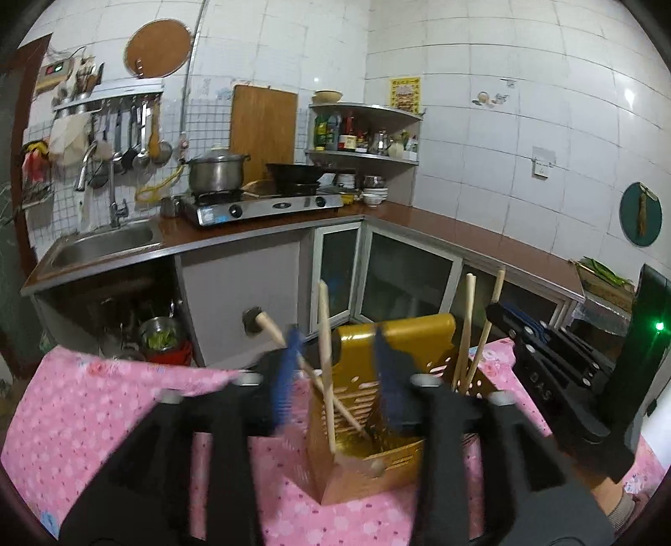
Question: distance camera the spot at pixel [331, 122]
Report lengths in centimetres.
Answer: Maybe 149.5 centimetres.

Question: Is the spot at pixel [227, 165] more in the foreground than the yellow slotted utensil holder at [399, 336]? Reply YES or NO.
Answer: NO

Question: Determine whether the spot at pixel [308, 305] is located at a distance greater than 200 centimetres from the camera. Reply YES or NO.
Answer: NO

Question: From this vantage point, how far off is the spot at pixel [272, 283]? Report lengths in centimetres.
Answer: The camera is 113.6 centimetres from the spot at pixel [272, 283].

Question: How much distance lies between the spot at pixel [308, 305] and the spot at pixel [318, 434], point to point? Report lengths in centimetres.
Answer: Straight line: 112.5 centimetres.

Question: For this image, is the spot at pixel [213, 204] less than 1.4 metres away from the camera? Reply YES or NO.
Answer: YES

